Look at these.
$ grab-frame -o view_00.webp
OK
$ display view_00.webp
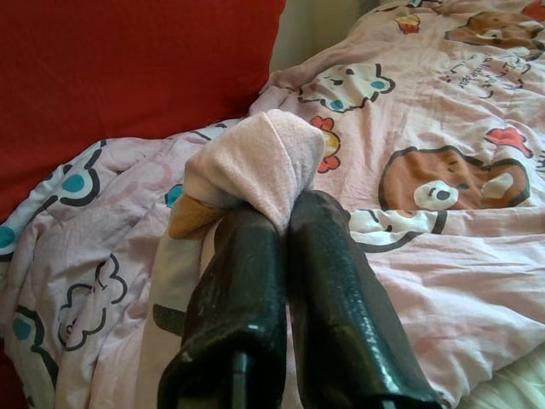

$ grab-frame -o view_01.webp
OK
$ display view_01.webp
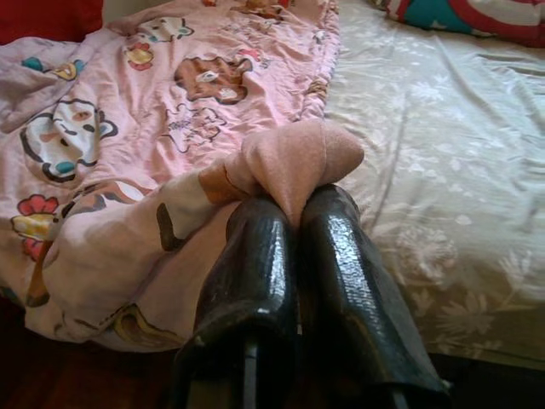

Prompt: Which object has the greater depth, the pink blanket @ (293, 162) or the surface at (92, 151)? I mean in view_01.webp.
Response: Farther: the surface at (92, 151)

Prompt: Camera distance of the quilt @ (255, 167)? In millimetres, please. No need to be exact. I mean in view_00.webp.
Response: The quilt @ (255, 167) sits about 86 mm away.

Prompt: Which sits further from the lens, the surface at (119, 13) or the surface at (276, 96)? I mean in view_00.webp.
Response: The surface at (276, 96) is further away.

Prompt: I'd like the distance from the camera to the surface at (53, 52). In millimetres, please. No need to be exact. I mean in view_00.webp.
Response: 378 mm.

